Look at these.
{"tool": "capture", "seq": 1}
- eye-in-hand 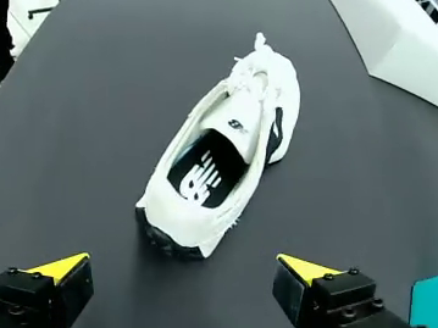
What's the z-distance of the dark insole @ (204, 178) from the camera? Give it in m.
0.248

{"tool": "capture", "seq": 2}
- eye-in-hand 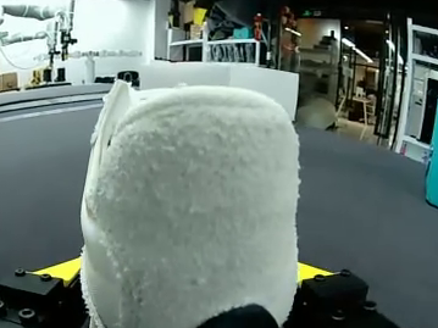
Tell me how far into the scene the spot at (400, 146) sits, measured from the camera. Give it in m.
2.303

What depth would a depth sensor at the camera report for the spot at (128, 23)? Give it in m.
4.088

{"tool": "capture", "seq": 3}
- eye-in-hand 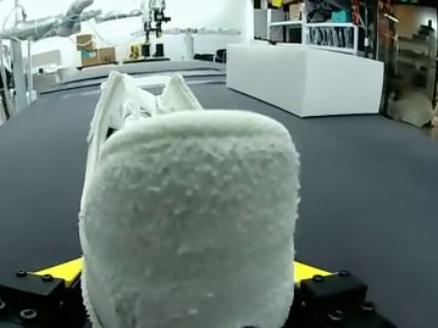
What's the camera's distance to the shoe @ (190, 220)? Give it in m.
0.056

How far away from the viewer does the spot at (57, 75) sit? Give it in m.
3.400

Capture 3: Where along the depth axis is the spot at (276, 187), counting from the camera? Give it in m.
0.063

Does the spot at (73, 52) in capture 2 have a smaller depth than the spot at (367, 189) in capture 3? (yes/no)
no

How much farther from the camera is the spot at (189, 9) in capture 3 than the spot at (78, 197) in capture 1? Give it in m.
3.678

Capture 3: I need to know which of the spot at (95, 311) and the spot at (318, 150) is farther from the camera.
spot at (318, 150)

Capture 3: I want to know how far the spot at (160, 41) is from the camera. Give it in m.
3.634

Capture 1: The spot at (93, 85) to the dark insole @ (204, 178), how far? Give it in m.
0.218

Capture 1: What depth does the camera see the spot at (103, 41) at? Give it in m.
0.364

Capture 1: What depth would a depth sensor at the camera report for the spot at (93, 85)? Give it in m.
0.321

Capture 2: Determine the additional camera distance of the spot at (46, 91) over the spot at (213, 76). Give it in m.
0.904

